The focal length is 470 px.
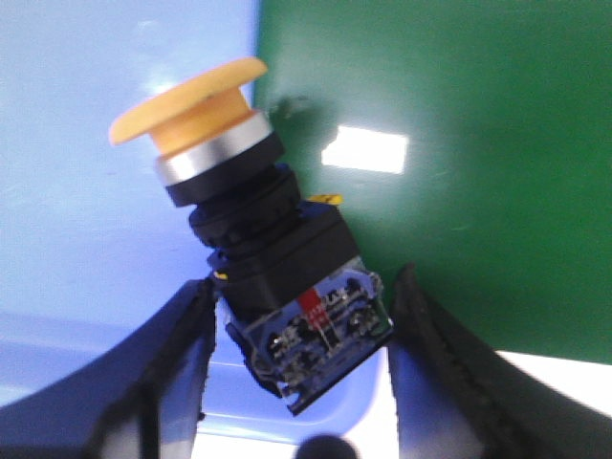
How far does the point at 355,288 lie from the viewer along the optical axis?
0.117 metres

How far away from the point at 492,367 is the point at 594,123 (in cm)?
14.3

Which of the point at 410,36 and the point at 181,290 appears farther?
the point at 410,36

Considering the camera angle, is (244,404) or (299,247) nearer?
(299,247)

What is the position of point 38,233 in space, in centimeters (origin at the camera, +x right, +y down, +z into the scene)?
(-11.3, 1.1, 19.9)

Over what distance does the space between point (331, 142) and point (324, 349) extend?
90 millimetres

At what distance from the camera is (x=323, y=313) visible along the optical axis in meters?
0.115

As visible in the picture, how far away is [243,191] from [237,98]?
2.2cm

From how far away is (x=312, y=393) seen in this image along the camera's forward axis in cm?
11.8

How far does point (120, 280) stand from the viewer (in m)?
0.201

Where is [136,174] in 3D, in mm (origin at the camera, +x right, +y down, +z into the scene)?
(-70, -14, 193)

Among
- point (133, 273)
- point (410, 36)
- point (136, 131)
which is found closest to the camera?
point (136, 131)

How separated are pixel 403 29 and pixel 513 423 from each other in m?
0.148

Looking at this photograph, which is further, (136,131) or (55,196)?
(55,196)

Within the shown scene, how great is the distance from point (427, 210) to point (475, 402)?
12.1 cm

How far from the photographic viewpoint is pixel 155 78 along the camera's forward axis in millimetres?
184

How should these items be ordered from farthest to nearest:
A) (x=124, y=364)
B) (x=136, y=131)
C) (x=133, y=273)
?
(x=133, y=273)
(x=136, y=131)
(x=124, y=364)

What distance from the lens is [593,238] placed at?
0.622 feet

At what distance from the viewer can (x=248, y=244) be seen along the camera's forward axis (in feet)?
0.365

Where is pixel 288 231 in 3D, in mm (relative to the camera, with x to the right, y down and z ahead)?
(-4, 6, 112)

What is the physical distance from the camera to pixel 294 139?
183 mm

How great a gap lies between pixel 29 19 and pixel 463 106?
17.0cm

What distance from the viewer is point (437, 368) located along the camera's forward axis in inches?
3.33
